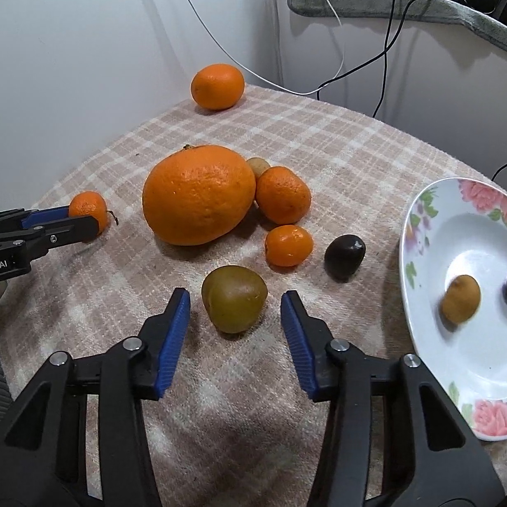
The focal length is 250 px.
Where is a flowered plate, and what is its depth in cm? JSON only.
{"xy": [447, 225], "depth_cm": 12.6}
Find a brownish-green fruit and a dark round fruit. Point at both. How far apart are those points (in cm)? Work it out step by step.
Brownish-green fruit: at (234, 294), depth ~ 11.6 cm
Dark round fruit: at (344, 255), depth ~ 13.1 cm
Offset across the image ~ 6.3 cm
Depth offset = 13.1 - 11.6 = 1.5 cm
Straight-line distance = sqrt(offset across the image**2 + depth offset**2) = sqrt(6.3**2 + 1.5**2) = 6.5 cm
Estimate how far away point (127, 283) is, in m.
0.158
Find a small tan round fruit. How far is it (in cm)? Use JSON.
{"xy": [259, 165], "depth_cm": 17.8}
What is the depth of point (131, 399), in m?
0.053
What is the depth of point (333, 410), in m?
0.055
